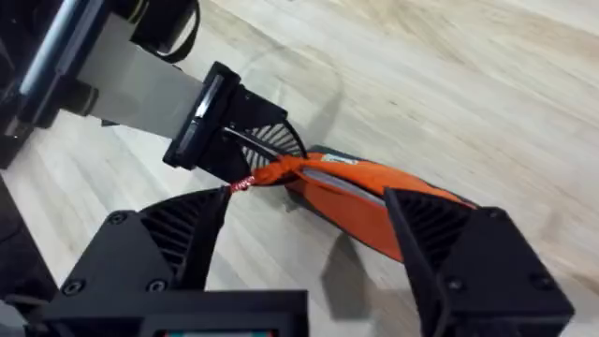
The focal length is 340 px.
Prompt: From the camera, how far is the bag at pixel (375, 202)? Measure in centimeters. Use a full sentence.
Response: The bag at pixel (375, 202) lies at roughly 30.9 centimeters from the camera.

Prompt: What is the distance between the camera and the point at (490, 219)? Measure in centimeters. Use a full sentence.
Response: From the lens, the point at (490, 219) is about 13.6 centimeters away.

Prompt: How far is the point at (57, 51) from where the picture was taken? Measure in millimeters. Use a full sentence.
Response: The camera sees the point at (57, 51) at a depth of 184 millimeters.

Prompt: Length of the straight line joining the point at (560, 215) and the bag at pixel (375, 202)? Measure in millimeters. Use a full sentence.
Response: The 3D distance between the point at (560, 215) and the bag at pixel (375, 202) comes to 182 millimeters.

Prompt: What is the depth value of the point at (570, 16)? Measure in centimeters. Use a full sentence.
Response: The depth of the point at (570, 16) is 37.9 centimeters.

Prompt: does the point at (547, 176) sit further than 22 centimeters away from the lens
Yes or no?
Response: Yes.

